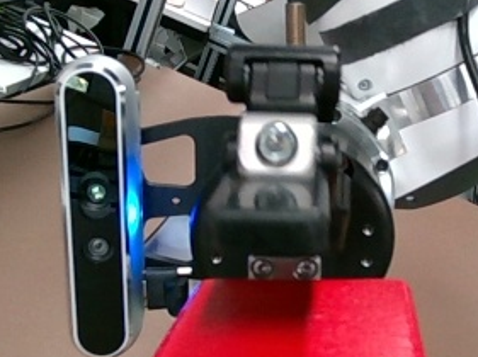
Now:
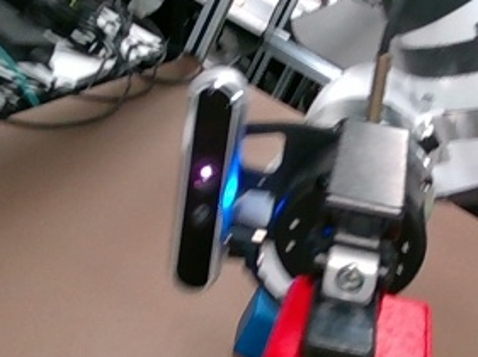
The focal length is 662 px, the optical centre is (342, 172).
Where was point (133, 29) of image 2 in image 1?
[67, 34]
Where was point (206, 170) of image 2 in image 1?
moved
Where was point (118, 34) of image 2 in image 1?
[49, 39]
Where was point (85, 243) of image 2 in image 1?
[23, 248]
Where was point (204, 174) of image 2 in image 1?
moved
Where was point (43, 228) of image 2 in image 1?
out of view
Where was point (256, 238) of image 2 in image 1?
moved
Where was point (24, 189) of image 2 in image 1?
out of view
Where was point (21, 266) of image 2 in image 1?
out of view
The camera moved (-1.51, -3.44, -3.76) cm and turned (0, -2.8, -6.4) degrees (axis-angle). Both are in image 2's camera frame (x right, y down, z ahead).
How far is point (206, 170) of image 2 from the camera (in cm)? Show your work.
In image 1: it moved, so can't triangulate
Estimated depth ≈ 38.5 cm
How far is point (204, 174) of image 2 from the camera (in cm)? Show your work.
In image 1: it moved, so can't triangulate
Estimated depth ≈ 38.6 cm
